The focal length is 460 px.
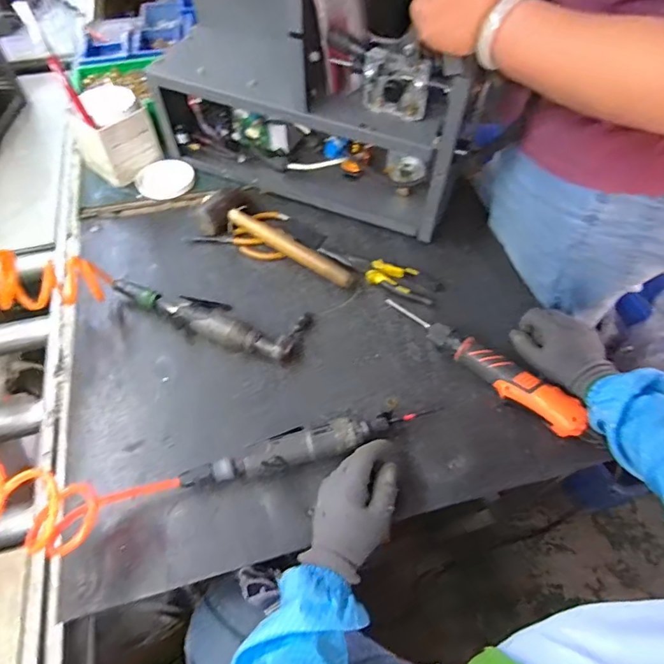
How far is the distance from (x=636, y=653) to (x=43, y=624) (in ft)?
1.805

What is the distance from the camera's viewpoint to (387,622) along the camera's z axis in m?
1.092

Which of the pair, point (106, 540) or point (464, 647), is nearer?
point (106, 540)

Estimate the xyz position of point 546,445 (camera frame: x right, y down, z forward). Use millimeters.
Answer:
(273, 145, 581)

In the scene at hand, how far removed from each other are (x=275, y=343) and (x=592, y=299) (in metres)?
0.462

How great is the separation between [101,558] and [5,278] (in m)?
0.364

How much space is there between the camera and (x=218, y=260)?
2.468 ft

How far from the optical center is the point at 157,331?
2.233 ft

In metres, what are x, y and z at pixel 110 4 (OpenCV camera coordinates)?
(-0.978, -1.447, 2.016)

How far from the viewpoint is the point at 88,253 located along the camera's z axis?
30.57 inches

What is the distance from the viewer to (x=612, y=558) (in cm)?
119.0

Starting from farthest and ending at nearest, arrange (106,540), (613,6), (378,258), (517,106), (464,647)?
1. (464,647)
2. (378,258)
3. (517,106)
4. (106,540)
5. (613,6)

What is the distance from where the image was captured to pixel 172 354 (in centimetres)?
65.9

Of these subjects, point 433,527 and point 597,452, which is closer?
point 597,452

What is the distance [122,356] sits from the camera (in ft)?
2.167

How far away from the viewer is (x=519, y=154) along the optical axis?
61.9 cm

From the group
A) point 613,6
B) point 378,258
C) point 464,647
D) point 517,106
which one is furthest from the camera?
point 464,647

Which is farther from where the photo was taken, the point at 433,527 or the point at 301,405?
the point at 433,527

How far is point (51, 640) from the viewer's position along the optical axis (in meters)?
0.482

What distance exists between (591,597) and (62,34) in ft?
6.593

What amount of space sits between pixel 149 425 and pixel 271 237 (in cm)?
34.5

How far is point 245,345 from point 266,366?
0.142ft

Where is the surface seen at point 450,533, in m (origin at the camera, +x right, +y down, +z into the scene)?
(0.285, 0.487, 1.101)
